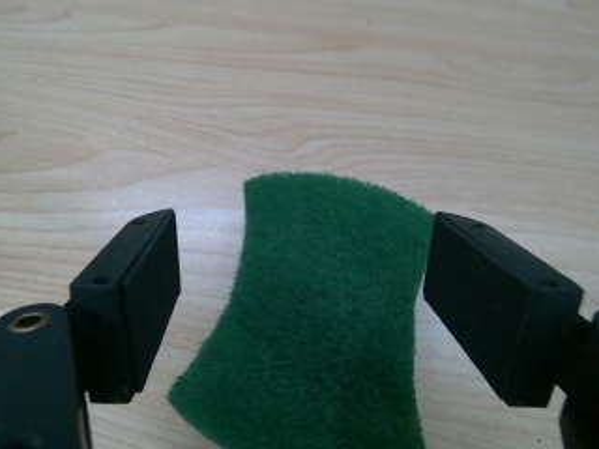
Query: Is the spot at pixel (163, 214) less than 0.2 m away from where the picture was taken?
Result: yes
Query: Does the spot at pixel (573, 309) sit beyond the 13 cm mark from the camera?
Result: no
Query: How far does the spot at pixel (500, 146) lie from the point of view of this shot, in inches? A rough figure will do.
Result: 8 in, roughly.
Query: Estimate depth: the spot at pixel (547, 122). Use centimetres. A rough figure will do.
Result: I'd say 21 cm.
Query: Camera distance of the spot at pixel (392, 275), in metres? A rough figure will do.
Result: Close to 0.14 m.
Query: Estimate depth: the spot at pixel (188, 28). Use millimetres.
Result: Close to 236 mm.
